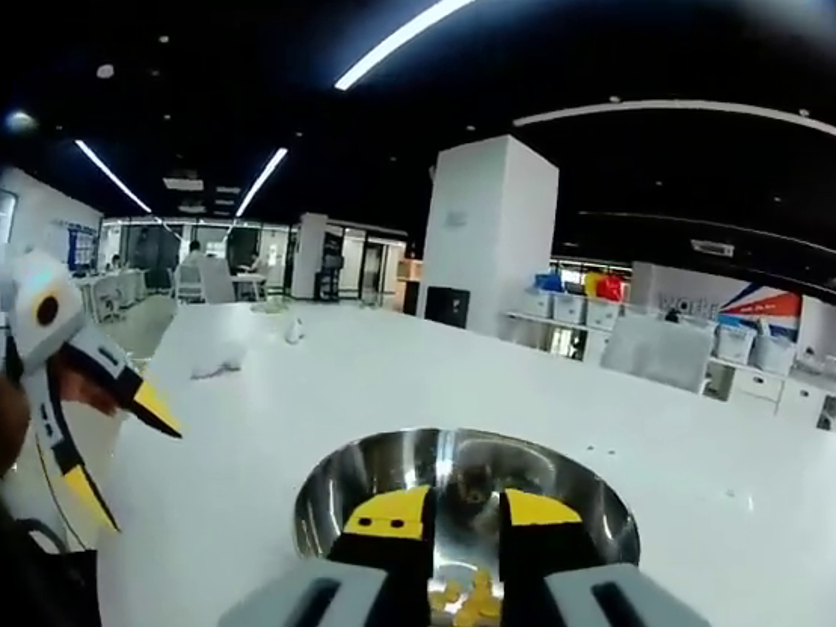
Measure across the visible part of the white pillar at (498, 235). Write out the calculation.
True size ≈ 143.5 cm
Edges: (427, 225), (551, 243)
Apparent size = √((551 - 427)² + (243 - 225)²) = 125 px
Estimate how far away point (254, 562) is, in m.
0.154
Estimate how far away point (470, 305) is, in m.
3.107
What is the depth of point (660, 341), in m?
1.180
